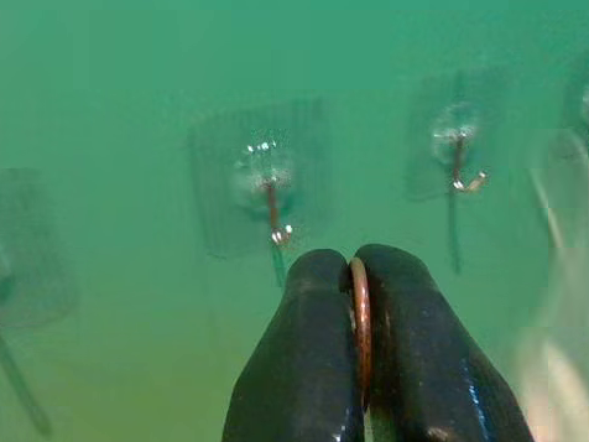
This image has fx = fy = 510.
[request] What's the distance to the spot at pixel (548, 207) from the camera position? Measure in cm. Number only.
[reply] 26.6
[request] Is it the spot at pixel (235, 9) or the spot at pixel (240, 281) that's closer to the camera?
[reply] spot at pixel (235, 9)
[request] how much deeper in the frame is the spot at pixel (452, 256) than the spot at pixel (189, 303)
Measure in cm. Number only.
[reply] 5.2
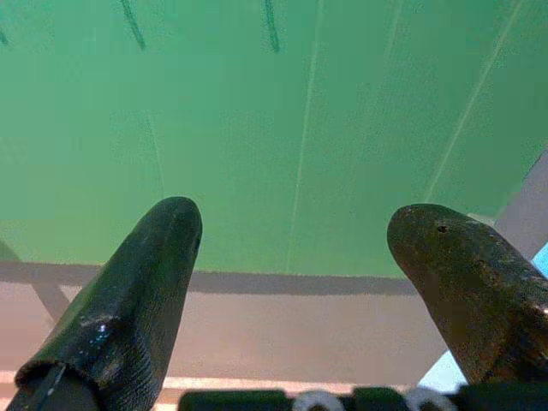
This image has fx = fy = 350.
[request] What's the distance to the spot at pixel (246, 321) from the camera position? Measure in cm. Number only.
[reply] 50.1
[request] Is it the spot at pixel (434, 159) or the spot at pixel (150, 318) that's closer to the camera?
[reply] spot at pixel (150, 318)
